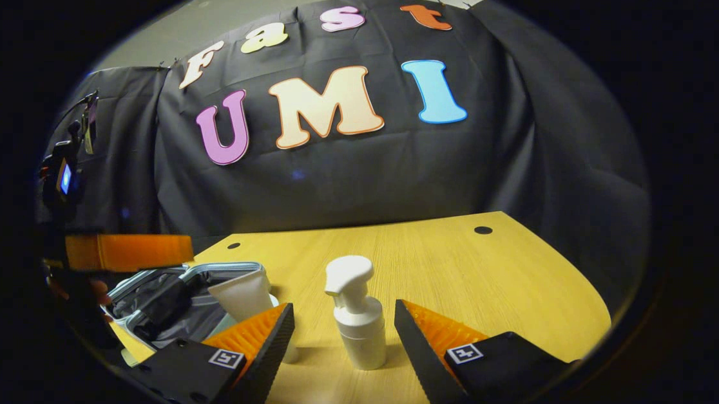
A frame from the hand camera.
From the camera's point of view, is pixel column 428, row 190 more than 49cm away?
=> yes
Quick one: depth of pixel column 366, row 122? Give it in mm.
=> Roughly 631mm from the viewpoint.
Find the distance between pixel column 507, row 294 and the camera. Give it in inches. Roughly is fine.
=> Its depth is about 11in.
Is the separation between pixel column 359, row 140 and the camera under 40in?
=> yes
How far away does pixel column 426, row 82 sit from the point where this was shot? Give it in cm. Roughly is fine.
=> Depth: 59cm.
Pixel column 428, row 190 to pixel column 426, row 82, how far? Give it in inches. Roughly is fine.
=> That's roughly 18in.
